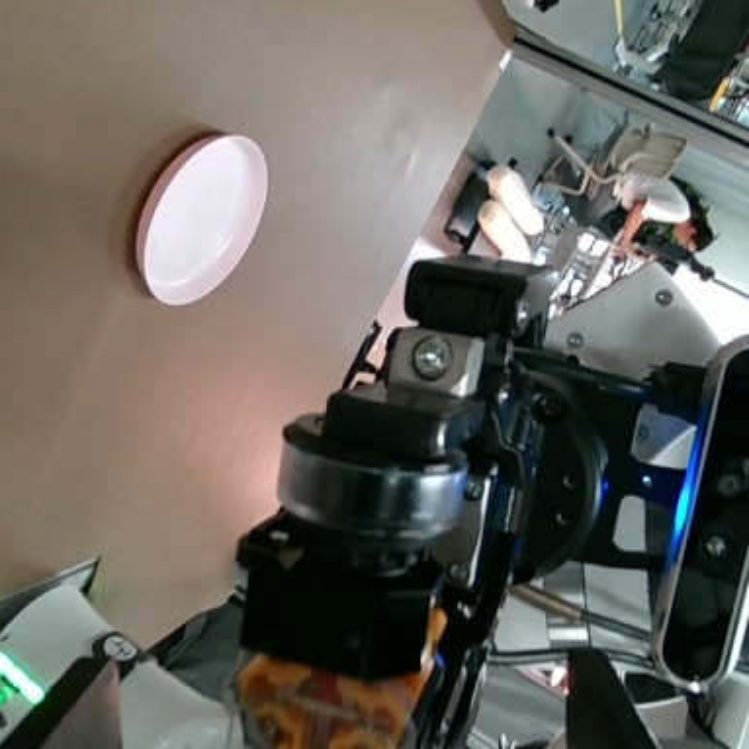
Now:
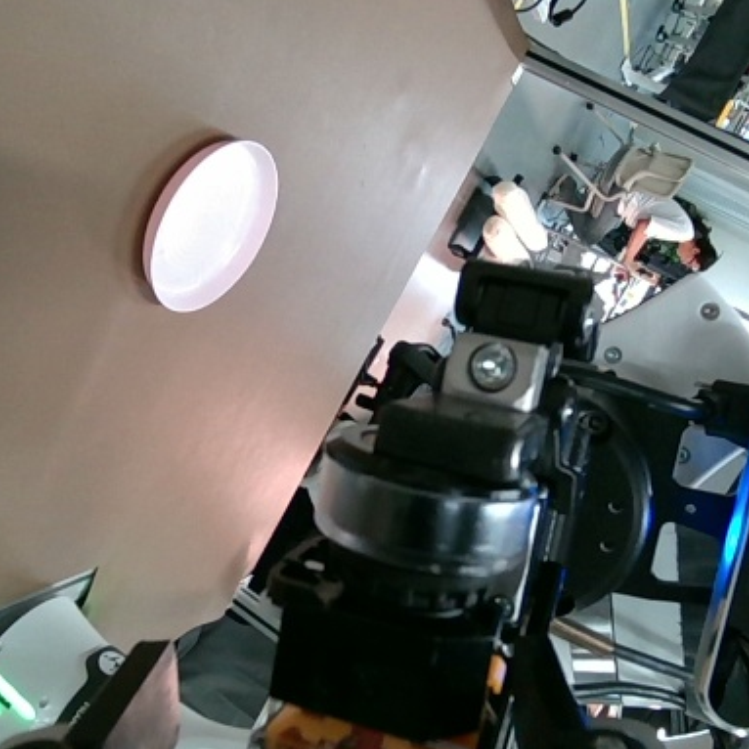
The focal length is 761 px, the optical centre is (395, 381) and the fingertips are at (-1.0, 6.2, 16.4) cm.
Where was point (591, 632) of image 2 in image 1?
[564, 602]
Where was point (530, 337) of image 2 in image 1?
[470, 330]
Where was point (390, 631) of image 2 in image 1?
[340, 587]
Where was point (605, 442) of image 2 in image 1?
[559, 423]
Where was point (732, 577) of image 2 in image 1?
[681, 544]
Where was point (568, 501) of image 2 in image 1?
[519, 477]
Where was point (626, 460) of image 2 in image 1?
[579, 439]
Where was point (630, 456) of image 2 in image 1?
[583, 435]
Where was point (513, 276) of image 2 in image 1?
[455, 275]
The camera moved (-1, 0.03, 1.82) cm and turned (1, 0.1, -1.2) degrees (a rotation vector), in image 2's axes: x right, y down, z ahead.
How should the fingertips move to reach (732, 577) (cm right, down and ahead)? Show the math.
Same point in image 1: (681, 544)
Lens distortion: small
Corrected for the turn = (681, 544) rotated by (-1, -0.1, 1.2) degrees = (677, 564)
Shift in x = 677 - 732 = -55 px
Pixels from centre = 677 - 395 = 282 px
Depth = (focal length × move right - pixels from centre × move ahead) / shift = (761 × (-1) - 282 × 1.82) / (-55) = (-761 - 513.24) / (-55) = -1274.24 / (-55) = 23.2 cm
Right of the camera = (x - centre x) × depth / focal length = (732 - 395) × 23.2 / 761 = 10.3 cm
Down from the camera = (y - centre y) × depth / focal length = (577 - 381) × 23.2 / 761 = 6.0 cm
From the fingertips = (right, down, depth) - fingertips = (10.3, 6.0, 23.2) - (-1.0, 6.2, 16.4) = (11.3, -0.2, 6.8) cm
Between the fingers? no
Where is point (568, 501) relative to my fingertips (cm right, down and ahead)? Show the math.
Same point in image 1: (519, 477)
Lens distortion: small
Corrected for the turn = (519, 477) rotated by (-1, -0.1, 1.2) degrees = (516, 493)
Shift in x = 516 - 568 = -52 px
Pixels from centre = 516 - 395 = 121 px
Depth = (focal length × move right - pixels from centre × move ahead) / shift = (761 × (-1) - 121 × 1.82) / (-52) = (-761 - 220.22) / (-52) = -981.22 / (-52) = 18.9 cm
Right of the camera = (x - centre x) × depth / focal length = (568 - 395) × 18.9 / 761 = 4.3 cm
Down from the camera = (y - centre y) × depth / focal length = (501 - 381) × 18.9 / 761 = 3.0 cm
From the fingertips = (right, down, depth) - fingertips = (4.3, 3.0, 18.9) - (-1.0, 6.2, 16.4) = (5.3, -3.2, 2.5) cm
Between the fingers? no
